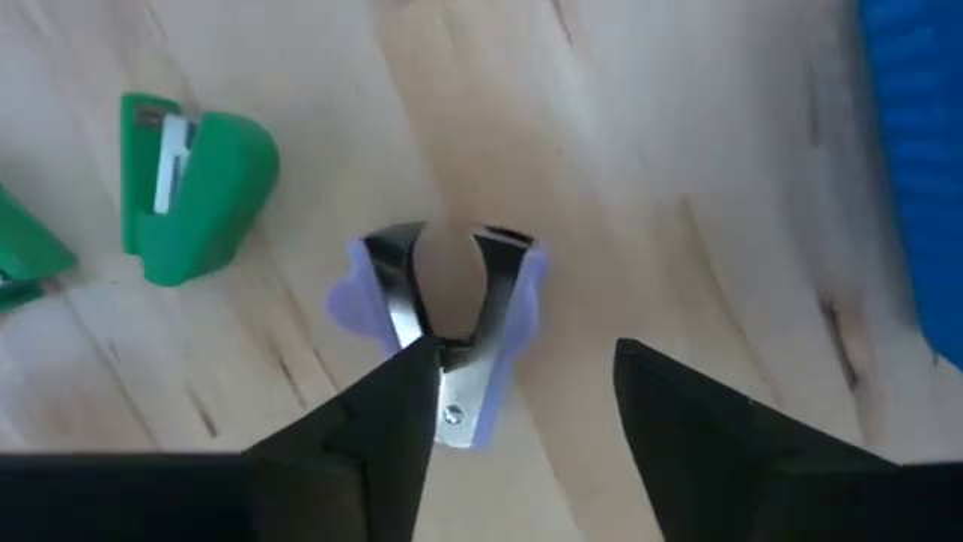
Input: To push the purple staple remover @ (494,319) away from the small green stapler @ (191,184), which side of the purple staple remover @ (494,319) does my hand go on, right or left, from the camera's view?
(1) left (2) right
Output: 1
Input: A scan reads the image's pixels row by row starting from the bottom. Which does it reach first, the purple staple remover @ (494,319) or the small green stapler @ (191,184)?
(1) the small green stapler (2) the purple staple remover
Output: 2
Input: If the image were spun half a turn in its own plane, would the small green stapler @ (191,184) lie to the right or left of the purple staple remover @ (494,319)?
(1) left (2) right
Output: 2
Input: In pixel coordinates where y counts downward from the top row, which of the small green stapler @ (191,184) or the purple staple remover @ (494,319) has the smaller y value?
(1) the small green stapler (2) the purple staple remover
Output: 1
